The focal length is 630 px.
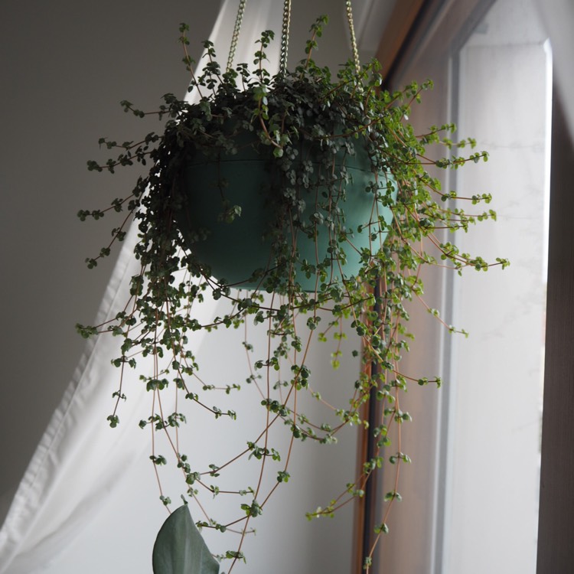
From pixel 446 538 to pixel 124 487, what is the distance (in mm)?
1021

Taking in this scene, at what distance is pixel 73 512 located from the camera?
5.03ft

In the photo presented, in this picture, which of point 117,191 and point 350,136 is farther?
point 117,191

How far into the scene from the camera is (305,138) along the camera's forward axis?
0.77 metres

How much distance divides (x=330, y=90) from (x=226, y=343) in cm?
124

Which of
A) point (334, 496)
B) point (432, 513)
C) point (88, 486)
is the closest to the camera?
point (432, 513)

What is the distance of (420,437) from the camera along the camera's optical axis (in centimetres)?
135

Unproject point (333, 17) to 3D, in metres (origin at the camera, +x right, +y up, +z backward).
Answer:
(0.16, 0.91, -2.13)

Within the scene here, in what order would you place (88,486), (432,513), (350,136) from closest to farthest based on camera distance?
1. (350,136)
2. (432,513)
3. (88,486)

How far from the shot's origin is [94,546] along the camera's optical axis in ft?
5.98

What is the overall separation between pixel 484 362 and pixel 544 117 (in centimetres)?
41

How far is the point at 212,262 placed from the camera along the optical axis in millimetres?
830

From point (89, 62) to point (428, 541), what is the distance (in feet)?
5.67

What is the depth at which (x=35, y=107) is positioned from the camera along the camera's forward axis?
204 cm

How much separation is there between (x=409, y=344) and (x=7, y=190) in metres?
1.37

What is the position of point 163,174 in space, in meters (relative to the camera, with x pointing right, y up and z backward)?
(-0.17, 0.15, -0.85)

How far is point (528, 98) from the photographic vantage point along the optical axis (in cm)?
98

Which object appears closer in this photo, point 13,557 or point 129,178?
point 13,557

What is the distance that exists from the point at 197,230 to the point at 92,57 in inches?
58.7

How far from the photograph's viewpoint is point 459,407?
1.18 meters

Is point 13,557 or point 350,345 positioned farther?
point 350,345

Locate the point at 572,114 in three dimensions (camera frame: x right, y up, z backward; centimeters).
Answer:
(36, 22, -80)

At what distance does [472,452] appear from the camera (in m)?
1.10
